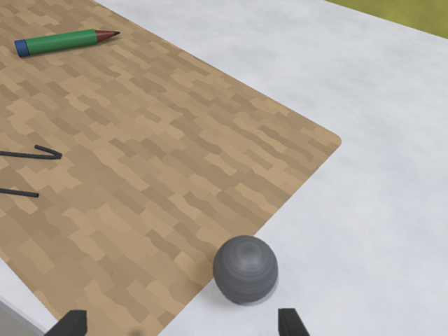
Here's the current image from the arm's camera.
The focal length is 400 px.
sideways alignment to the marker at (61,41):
Left 6.4 inches
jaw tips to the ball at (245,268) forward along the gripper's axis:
2.7 inches
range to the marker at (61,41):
17.3 inches
